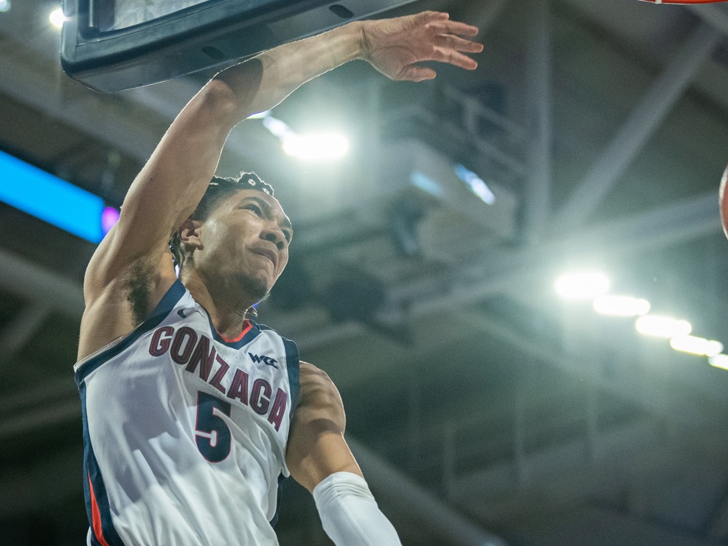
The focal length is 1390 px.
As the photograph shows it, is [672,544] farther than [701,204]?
Yes

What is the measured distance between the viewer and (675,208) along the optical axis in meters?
9.51

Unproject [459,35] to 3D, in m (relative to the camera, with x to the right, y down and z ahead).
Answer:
(0.21, -0.51, 3.00)

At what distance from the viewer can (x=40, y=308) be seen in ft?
37.4

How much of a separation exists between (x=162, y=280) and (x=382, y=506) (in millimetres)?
11513

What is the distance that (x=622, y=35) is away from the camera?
11.2 meters

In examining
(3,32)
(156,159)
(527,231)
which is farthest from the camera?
(527,231)

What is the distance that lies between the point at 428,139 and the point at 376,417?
20.9 feet

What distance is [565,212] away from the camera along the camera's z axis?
977 centimetres

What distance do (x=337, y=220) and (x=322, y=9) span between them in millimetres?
7373

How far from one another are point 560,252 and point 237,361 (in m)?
7.21

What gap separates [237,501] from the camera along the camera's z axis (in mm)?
2689

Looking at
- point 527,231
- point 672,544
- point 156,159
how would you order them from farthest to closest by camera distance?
point 672,544, point 527,231, point 156,159

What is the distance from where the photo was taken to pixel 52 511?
50.5 feet

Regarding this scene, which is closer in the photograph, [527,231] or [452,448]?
[527,231]

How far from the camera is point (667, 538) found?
14.0 metres

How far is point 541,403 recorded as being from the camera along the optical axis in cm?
1484

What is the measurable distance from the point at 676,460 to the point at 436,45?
38.3 ft

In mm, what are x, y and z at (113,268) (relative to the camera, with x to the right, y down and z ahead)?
(-492, -8, 2742)

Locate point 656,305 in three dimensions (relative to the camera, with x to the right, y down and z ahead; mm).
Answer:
(2468, 276, 11632)

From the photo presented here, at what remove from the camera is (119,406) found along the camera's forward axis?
2.71 m

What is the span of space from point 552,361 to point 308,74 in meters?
9.70

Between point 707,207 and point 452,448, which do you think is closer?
point 707,207
